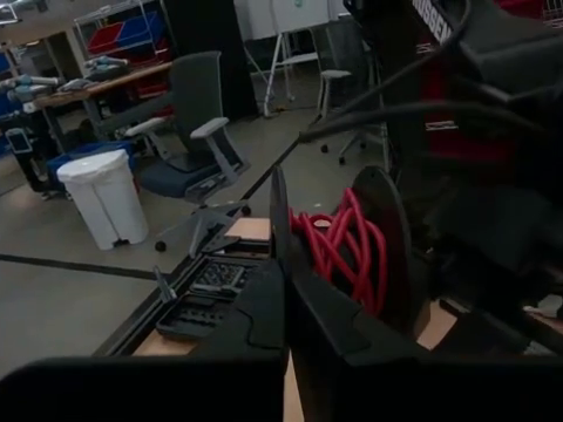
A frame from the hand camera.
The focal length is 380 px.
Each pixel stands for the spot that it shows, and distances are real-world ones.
the spot at x=380, y=148 → the spot at x=286, y=127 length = 1.4 m
the spot at x=95, y=123 depth estimate = 3.2 m
spatial distance the spot at x=38, y=307 to the spot at x=237, y=77 = 3.3 m
camera-to-spot at x=340, y=183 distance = 2.8 m
